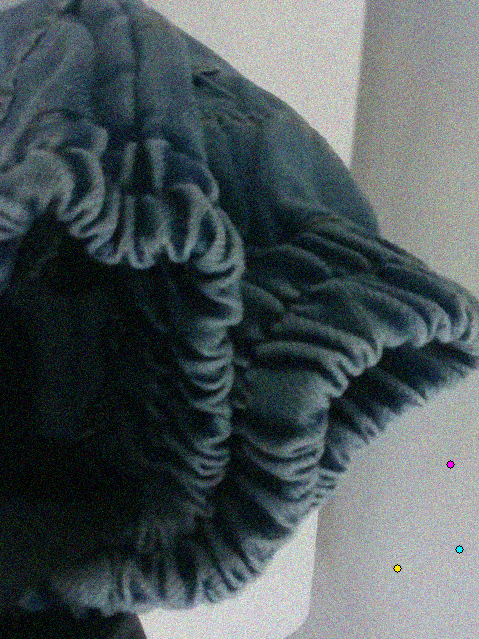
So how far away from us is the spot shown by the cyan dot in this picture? Approximately 22 in
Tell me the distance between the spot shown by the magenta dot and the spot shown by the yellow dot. Approximately 7 in
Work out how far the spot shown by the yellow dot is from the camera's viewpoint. Approximately 25 in
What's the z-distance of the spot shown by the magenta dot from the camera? Approximately 21 in
